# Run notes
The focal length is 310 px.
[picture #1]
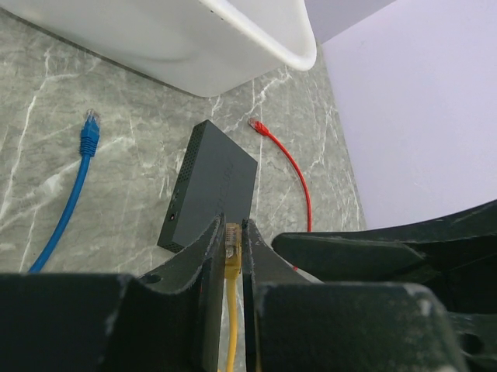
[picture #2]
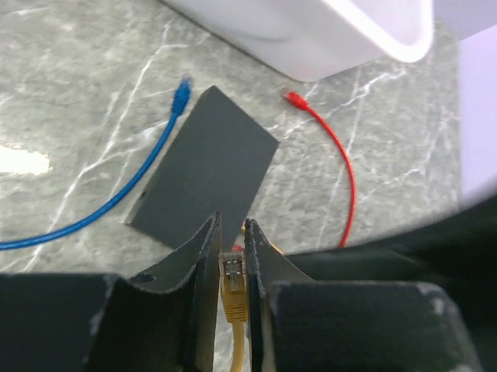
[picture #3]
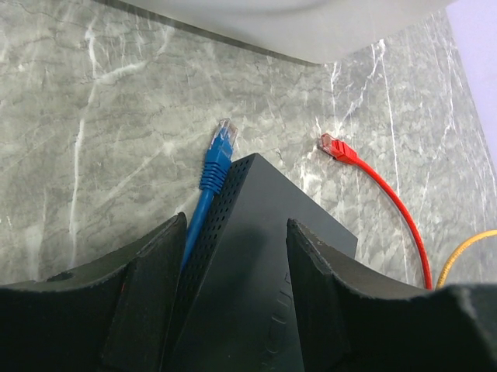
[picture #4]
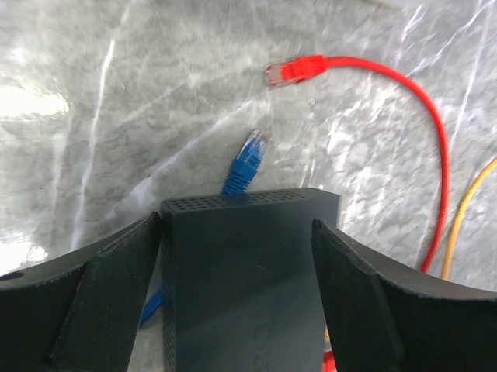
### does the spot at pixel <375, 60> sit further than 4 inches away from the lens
yes

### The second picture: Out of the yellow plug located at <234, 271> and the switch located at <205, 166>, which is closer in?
yellow plug

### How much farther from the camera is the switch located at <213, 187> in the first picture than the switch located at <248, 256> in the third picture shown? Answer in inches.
7.9

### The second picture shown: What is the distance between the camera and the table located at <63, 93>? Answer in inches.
9.9

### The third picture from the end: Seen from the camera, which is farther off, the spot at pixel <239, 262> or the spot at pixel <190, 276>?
spot at pixel <239, 262>

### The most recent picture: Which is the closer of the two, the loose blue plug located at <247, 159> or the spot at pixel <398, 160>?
loose blue plug located at <247, 159>

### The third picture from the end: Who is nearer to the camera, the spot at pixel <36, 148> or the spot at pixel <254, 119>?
spot at pixel <36, 148>

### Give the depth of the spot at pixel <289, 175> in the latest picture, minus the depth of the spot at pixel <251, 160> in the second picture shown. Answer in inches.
-4.9

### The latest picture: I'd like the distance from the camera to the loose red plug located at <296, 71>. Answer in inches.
7.4

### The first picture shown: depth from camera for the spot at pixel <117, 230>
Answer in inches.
10.7

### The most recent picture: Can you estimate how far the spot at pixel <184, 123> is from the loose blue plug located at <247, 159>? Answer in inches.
1.6

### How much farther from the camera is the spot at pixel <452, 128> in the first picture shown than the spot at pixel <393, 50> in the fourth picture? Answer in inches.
17.9

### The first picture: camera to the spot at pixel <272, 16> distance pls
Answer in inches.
15.7

